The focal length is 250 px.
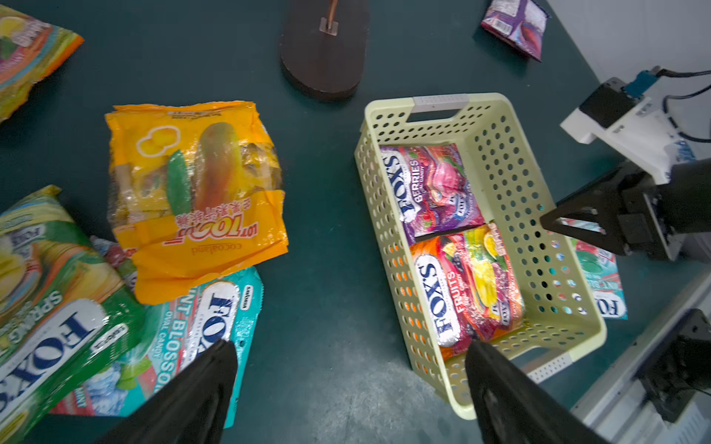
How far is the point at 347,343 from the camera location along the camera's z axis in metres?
0.274

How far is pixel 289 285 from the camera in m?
0.274

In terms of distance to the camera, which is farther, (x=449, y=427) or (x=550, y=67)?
(x=550, y=67)

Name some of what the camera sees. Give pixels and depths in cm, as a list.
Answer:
- yellow bag (200,200): 23.4 cm
- teal bag (215,319): 23.1 cm
- green bag (57,307): 19.2 cm

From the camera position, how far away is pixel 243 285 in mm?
249

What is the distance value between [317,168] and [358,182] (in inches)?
2.16

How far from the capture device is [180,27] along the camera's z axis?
1.049 ft

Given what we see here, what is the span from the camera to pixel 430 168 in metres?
0.315

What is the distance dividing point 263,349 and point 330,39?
38.1cm

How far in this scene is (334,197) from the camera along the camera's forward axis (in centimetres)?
31.4

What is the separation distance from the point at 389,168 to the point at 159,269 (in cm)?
24.8

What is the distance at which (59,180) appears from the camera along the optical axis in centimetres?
24.5

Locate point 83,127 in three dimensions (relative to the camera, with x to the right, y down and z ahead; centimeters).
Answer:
(-28.4, -8.6, 26.3)

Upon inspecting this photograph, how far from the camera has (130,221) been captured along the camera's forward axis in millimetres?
216

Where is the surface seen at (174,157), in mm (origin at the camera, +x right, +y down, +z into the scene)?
(-157, -48, 221)

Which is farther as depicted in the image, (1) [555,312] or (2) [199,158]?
(1) [555,312]

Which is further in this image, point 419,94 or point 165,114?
point 419,94

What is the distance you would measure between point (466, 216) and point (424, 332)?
15.1 cm
